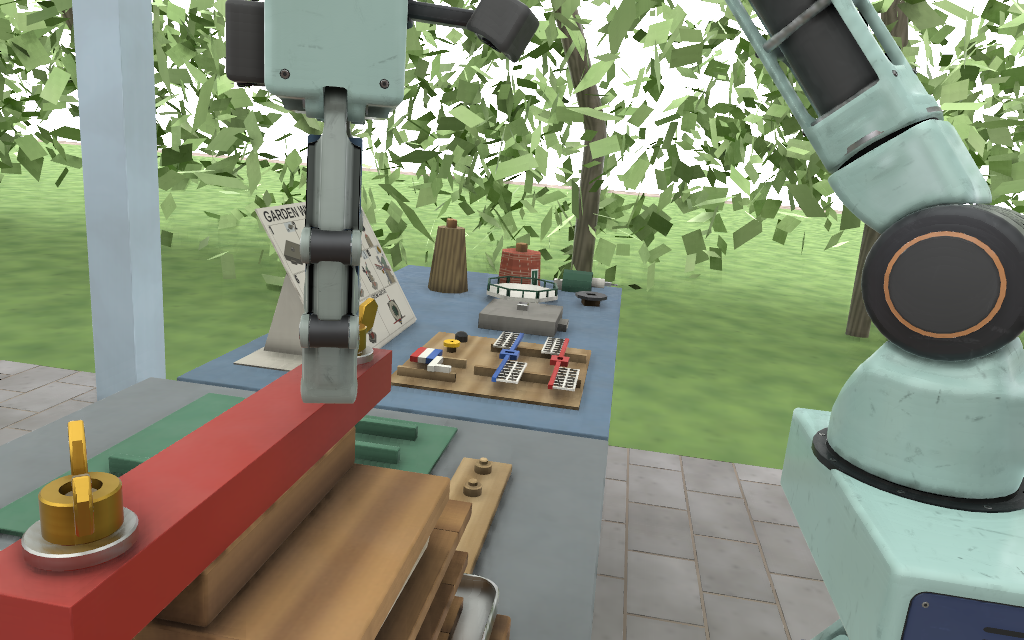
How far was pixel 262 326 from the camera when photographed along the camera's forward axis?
13.318 feet

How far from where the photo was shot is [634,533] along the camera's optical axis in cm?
216.4

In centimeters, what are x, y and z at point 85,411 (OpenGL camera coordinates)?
(-54.9, -11.8, -91.3)

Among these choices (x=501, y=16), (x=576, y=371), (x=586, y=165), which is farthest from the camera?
(x=586, y=165)

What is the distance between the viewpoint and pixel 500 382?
3.934 ft

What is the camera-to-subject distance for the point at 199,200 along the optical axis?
10.145 m

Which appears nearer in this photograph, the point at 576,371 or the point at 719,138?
the point at 576,371

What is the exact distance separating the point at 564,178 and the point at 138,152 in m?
3.626

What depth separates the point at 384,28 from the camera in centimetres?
30.8

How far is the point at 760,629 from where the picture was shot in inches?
69.46

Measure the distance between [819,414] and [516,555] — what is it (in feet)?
1.008

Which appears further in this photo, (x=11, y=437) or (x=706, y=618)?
(x=11, y=437)

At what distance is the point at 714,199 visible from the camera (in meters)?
4.268

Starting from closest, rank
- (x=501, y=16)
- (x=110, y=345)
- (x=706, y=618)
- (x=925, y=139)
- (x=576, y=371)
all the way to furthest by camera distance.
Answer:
1. (x=501, y=16)
2. (x=925, y=139)
3. (x=576, y=371)
4. (x=706, y=618)
5. (x=110, y=345)

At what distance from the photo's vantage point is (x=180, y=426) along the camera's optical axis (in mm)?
878

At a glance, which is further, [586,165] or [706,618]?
[586,165]

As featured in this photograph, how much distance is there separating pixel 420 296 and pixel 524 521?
1.154 m

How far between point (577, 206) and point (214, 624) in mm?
3492

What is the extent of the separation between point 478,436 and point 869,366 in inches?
21.09

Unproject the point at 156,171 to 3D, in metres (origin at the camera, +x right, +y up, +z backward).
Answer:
(-1.368, 0.571, -2.731)

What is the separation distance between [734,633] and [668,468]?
3.028 ft

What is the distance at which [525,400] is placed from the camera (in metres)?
1.126

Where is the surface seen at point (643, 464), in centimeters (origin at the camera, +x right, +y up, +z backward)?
(49.2, -54.0, -265.4)
